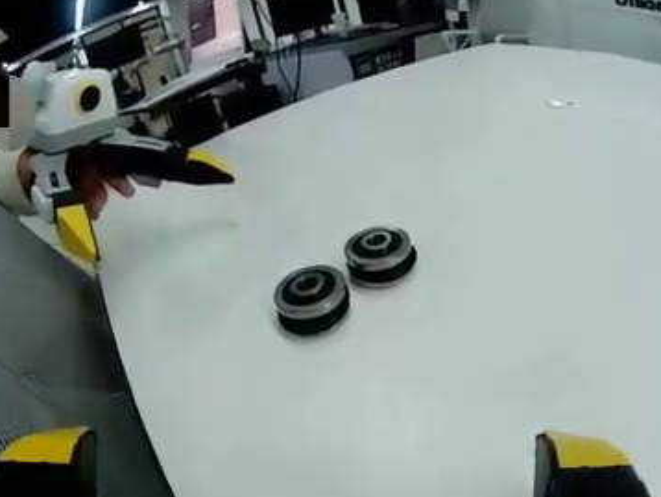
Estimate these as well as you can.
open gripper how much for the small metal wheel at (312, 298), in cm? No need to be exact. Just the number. 4
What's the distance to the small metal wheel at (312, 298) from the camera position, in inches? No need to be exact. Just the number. 8
